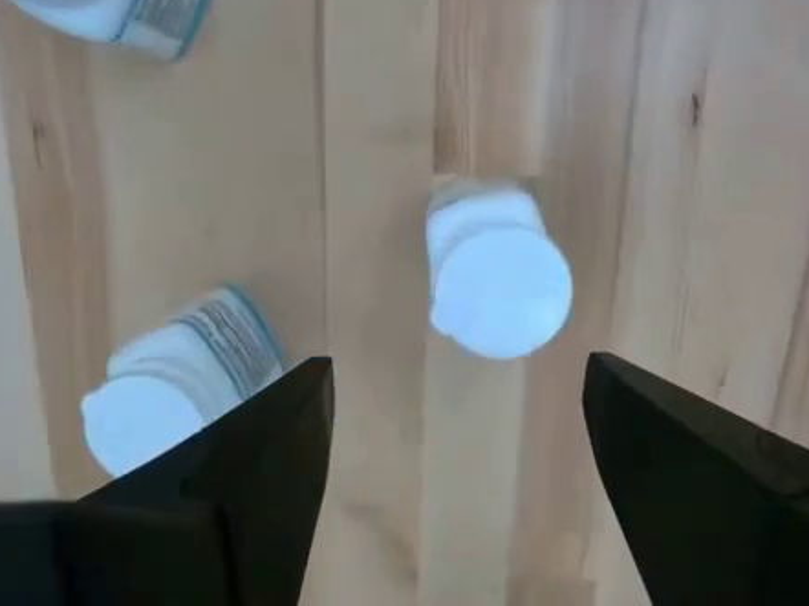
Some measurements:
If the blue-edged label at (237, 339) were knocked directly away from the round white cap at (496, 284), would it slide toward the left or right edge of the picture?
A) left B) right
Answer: A)
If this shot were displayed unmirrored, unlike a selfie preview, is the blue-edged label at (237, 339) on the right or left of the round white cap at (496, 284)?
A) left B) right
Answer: A)
